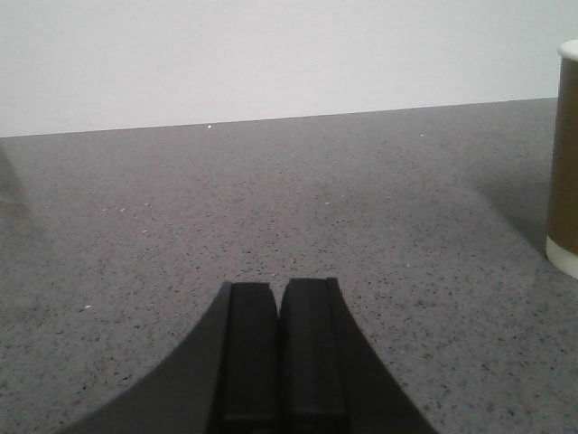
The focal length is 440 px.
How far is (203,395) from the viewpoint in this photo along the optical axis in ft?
0.223

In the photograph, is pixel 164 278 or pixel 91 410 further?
pixel 164 278

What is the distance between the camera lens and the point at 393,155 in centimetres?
47.6

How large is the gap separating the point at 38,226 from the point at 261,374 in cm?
37.5

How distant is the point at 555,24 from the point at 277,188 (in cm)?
45.8

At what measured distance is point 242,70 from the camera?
2.037 ft

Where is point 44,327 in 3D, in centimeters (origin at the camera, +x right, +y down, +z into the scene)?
(-13.8, 7.6, 26.7)

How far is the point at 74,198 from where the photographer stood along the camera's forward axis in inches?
17.38

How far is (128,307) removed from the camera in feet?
0.911

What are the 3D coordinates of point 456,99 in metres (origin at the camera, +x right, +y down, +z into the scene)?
(0.252, -0.141, 0.631)

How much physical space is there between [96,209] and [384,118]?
37.5cm

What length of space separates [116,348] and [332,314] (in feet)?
0.623

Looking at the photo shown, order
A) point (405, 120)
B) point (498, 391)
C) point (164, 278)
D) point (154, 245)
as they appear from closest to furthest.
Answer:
1. point (498, 391)
2. point (164, 278)
3. point (154, 245)
4. point (405, 120)

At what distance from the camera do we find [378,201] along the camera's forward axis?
15.16 inches

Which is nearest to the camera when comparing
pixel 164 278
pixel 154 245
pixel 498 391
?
pixel 498 391

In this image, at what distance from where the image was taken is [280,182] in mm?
438

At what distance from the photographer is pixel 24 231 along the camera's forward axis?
1.269 feet

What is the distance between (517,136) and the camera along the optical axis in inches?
19.59

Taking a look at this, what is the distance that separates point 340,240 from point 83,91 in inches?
18.64

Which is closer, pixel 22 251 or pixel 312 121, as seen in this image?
pixel 22 251

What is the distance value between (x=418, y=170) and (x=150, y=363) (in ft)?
1.011

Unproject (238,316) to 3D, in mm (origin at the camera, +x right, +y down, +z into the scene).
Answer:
(-8, 25, 97)

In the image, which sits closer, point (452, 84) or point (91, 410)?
point (91, 410)
